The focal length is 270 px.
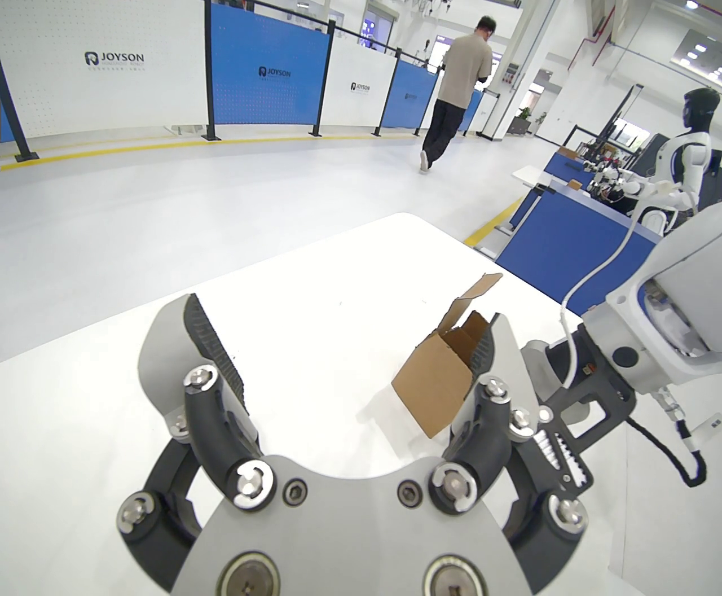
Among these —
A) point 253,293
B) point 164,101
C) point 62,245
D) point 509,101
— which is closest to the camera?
point 253,293

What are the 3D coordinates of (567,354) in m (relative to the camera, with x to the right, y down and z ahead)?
(0.182, 0.042, 0.220)

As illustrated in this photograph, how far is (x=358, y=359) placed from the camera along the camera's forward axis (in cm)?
36.5

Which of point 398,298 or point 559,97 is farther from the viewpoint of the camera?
point 559,97

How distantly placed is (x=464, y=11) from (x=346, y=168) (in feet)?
17.32

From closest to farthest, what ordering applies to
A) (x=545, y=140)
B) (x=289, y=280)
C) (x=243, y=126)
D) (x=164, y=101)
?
(x=289, y=280) < (x=164, y=101) < (x=243, y=126) < (x=545, y=140)

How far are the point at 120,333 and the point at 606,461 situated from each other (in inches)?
25.20

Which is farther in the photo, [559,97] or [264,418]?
[559,97]

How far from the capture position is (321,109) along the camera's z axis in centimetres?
321.2

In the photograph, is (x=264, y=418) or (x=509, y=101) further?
(x=509, y=101)

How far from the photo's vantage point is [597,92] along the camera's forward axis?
4765 millimetres

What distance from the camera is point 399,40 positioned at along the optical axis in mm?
4768

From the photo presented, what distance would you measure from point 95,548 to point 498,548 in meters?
0.29

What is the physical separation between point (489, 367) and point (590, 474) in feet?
0.46

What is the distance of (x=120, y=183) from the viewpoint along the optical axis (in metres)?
1.66

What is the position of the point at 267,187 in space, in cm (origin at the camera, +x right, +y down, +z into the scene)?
(-65.9, -92.6, 211.8)

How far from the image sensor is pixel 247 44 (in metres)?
2.28

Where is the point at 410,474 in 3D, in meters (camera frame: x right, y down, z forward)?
(0.014, 0.039, 0.060)

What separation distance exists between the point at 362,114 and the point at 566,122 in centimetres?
474.2

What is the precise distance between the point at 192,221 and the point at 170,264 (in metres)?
0.42

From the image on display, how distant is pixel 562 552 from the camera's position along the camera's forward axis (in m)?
0.06

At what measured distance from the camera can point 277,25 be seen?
2.34 meters

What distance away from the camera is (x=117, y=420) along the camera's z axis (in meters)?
0.24
